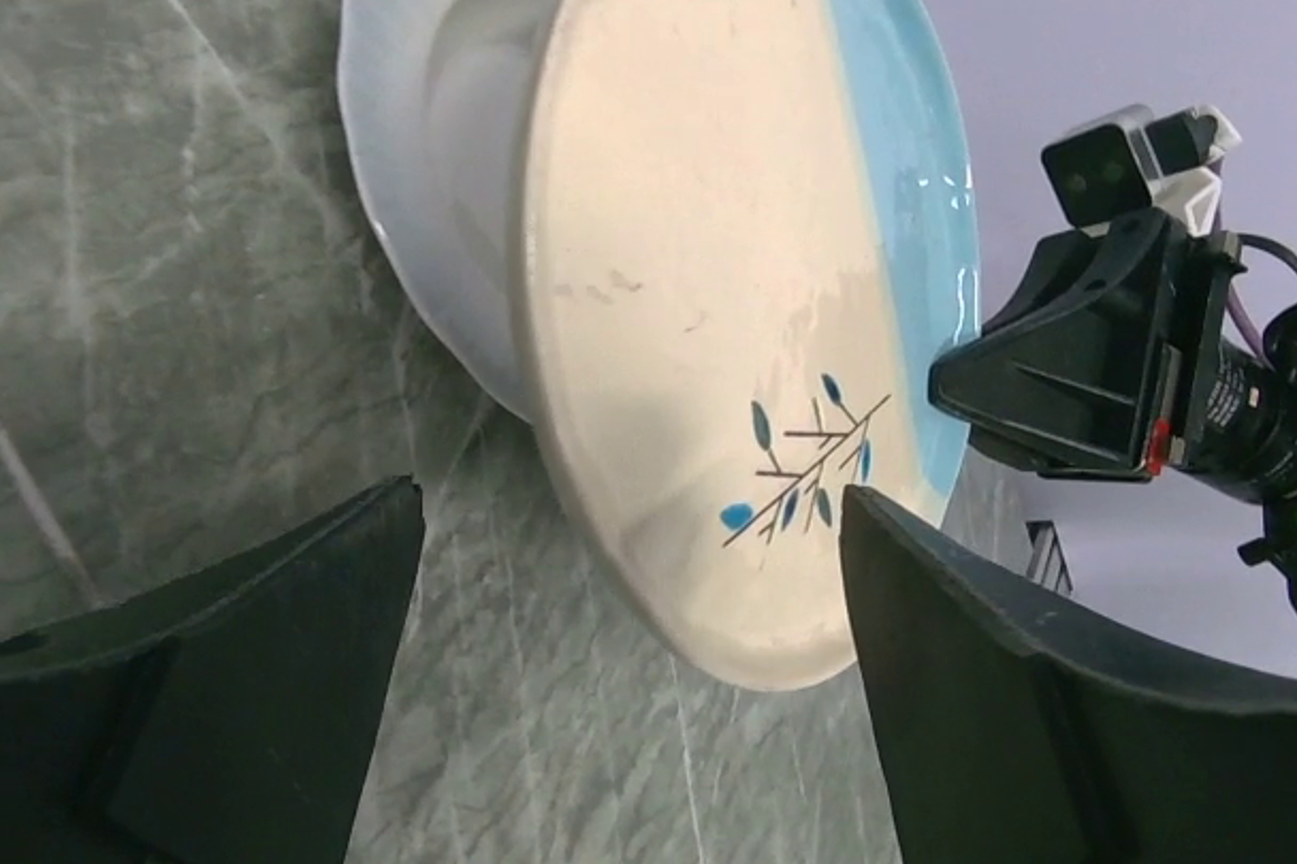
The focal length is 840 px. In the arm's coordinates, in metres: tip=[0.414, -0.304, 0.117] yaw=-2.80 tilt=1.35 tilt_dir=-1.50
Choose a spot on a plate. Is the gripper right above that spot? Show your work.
Plate: at (743, 250)
Going straight down, the gripper lands at: (598, 504)
Error right in the picture ≈ 0.036 m
Error up in the picture ≈ 0.065 m
Picture right, in the arm's axes = (cos(yaw), sin(yaw)) = (cos(-2.80), sin(-2.80)) = (-0.942, -0.335)
Picture up, in the arm's axes = (-sin(yaw), cos(yaw)) = (0.335, -0.942)
Move = error right · picture right + error up · picture up = 0.036 · (-0.942, -0.335) + 0.065 · (0.335, -0.942) = (-0.012, -0.073) m
Target = tip + move = (0.414, -0.304) + (-0.012, -0.073) = (0.402, -0.377) m
Length of the move = √((-0.012)² + (-0.073)²) = 0.074 m
Lined up (within 0.02 m)? 0.074 ≥ 0.02, so no
